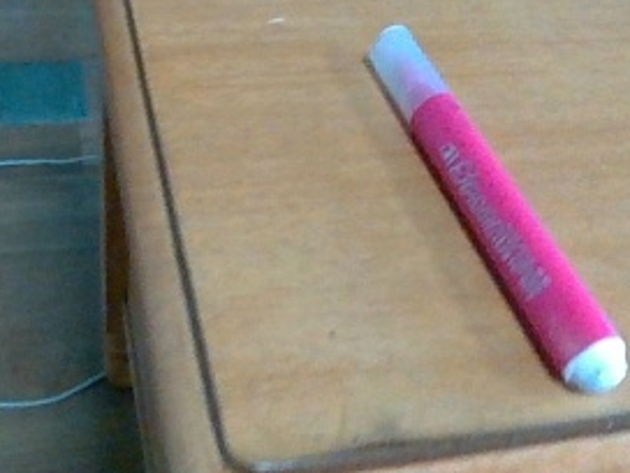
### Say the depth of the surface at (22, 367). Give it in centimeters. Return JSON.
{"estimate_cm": 82.5}

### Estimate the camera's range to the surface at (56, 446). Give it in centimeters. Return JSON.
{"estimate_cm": 77.4}

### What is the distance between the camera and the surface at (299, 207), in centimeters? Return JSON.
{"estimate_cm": 26.2}

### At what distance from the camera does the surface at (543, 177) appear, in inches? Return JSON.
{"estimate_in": 11.3}

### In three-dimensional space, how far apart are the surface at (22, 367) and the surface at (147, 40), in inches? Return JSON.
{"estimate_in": 23.1}

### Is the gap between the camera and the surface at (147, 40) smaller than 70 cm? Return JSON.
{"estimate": true}

